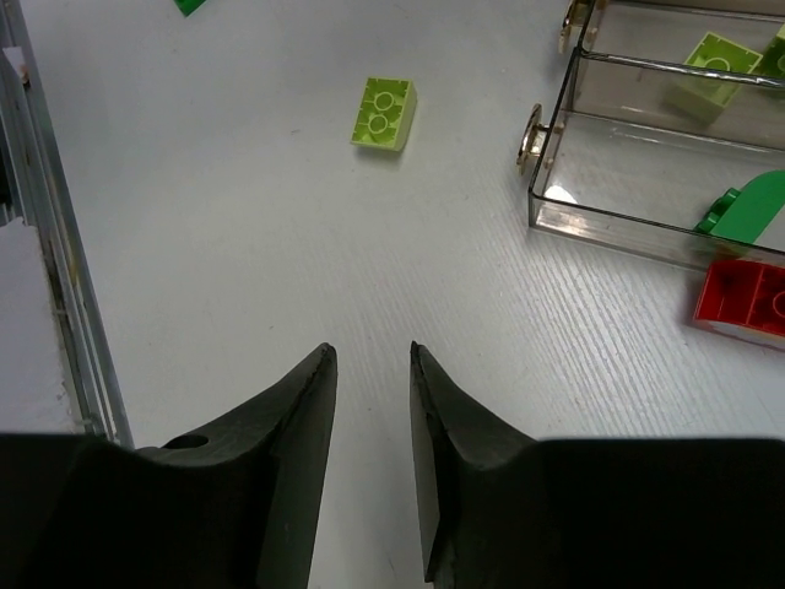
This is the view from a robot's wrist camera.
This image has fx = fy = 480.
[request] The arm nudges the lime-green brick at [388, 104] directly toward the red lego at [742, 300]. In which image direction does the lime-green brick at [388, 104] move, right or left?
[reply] right
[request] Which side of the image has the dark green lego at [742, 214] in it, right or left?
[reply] right
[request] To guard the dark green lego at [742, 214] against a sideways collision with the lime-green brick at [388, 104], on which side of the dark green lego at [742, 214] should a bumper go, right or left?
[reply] left
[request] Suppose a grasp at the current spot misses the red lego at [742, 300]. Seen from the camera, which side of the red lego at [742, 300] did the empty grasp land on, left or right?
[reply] left
